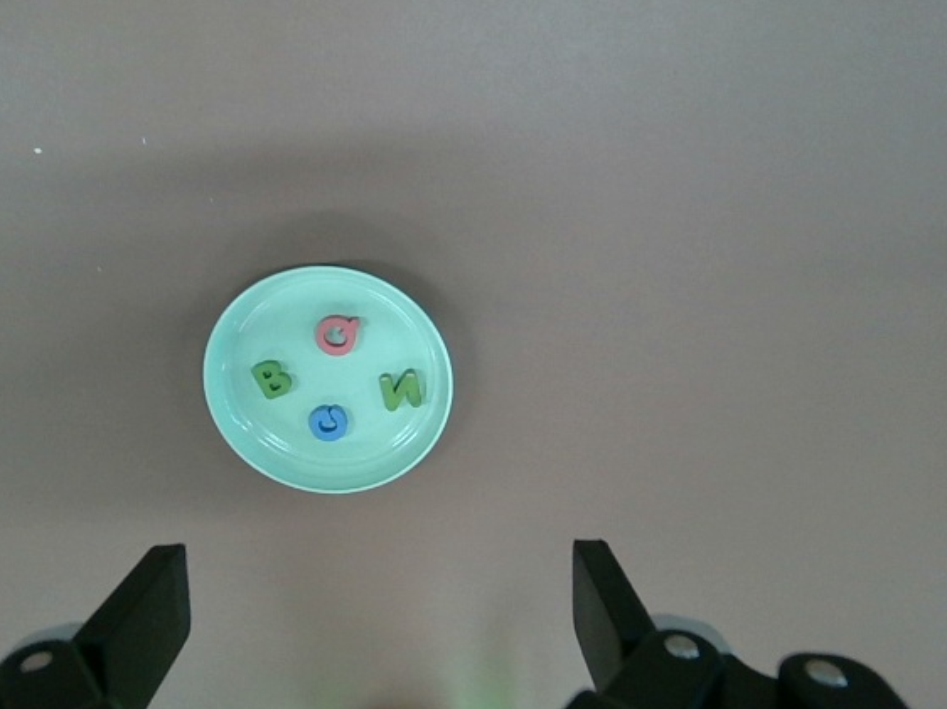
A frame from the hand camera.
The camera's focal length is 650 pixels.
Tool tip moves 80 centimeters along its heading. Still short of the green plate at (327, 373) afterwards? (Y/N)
N.
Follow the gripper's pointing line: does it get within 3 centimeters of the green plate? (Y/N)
N.
